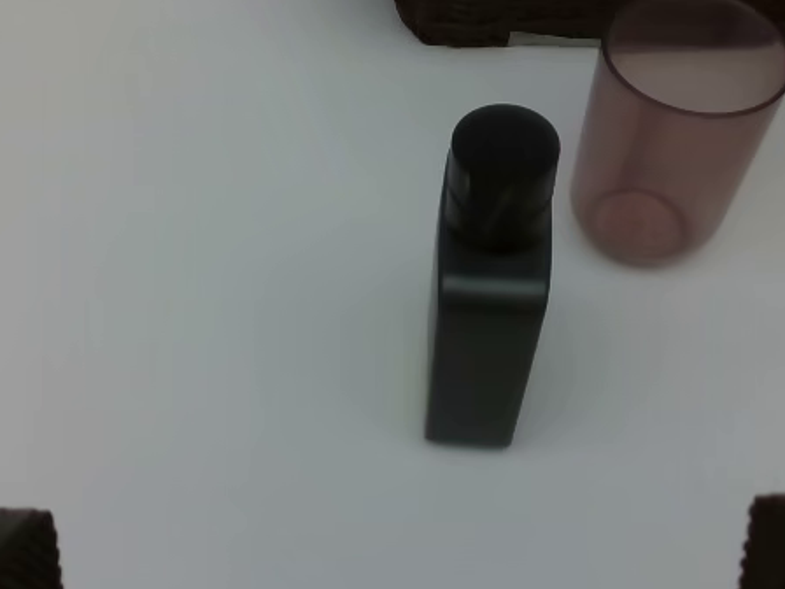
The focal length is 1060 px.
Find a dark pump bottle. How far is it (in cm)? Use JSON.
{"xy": [487, 288], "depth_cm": 31.3}
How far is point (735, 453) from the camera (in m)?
0.385
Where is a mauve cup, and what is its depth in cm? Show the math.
Pixel: (677, 130)
Endpoints: (593, 89), (747, 166)
Span in pixels = √((747 − 593)² + (166 − 89)²) = 172 px
Actual span ≈ 6.1 cm
Depth = focal length × actual span / span in pixels = 1060 × 6.1 / 172 = 37.6 cm
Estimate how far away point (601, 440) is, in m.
0.388
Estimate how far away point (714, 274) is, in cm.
43.3
